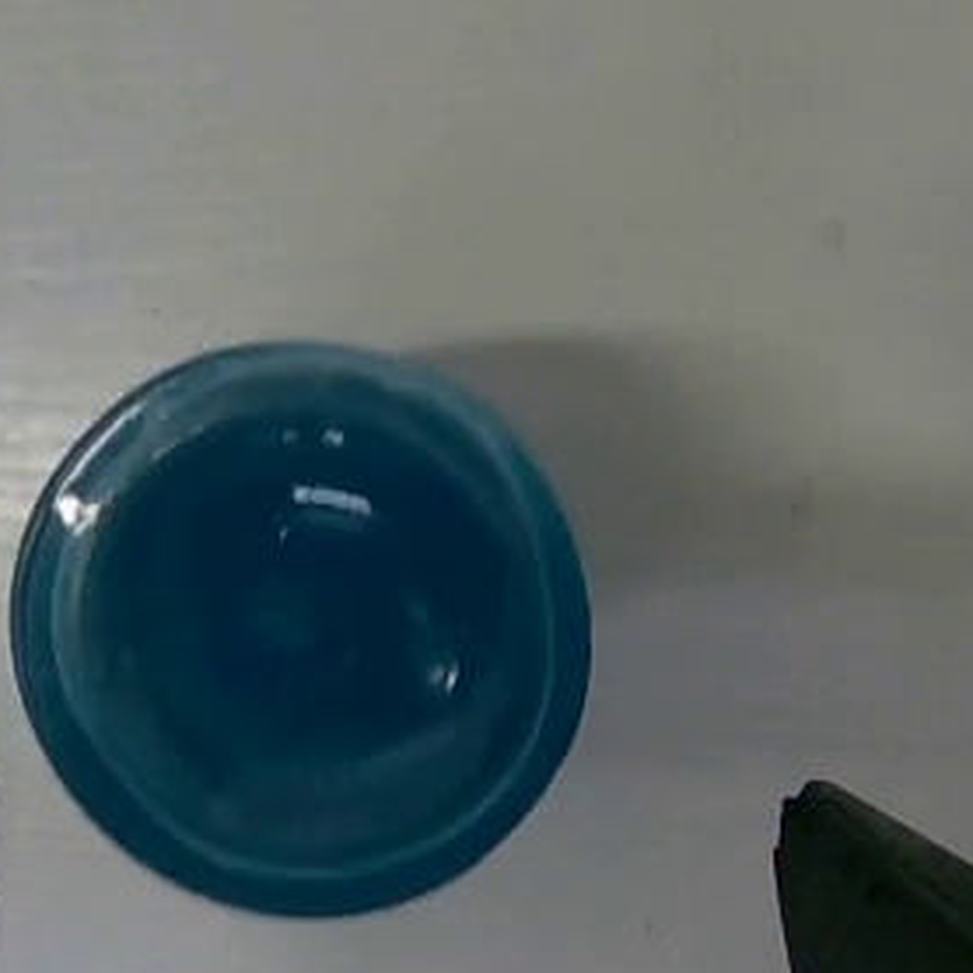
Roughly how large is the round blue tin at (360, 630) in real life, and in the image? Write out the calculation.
Actual span ≈ 6.4 cm
Edge pixels: (12, 630), (589, 630)
Apparent span = 589 − 12 = 577 px
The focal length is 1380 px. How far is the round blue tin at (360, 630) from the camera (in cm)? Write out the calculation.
Distance from the camera = focal length × actual span / apparent span = 1380 × 6.4 / 577 = 15.3 cm
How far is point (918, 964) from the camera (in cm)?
10.7
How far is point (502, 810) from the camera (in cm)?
15.3
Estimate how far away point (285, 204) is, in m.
0.209
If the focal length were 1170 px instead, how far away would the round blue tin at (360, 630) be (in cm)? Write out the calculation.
Distance from the camera = focal length × actual span / apparent span = 1170 × 6.4 / 577 = 13.0 cm
